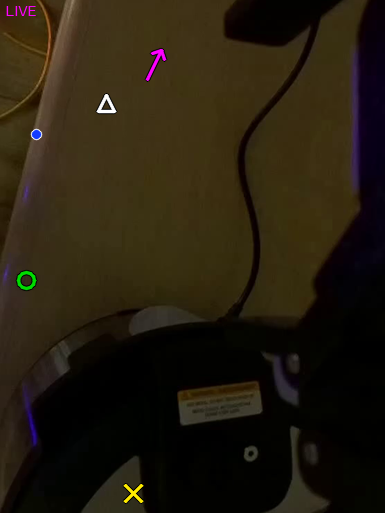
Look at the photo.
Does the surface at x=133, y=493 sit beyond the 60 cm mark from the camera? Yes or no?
No
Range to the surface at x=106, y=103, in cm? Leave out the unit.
53.2
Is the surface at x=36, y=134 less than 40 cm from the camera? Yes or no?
No
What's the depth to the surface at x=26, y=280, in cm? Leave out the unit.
51.4
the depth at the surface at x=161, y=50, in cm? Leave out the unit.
54.5
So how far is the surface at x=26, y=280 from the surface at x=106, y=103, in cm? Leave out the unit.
19.9
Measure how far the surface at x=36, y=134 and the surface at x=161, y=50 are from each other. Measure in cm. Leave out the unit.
15.9
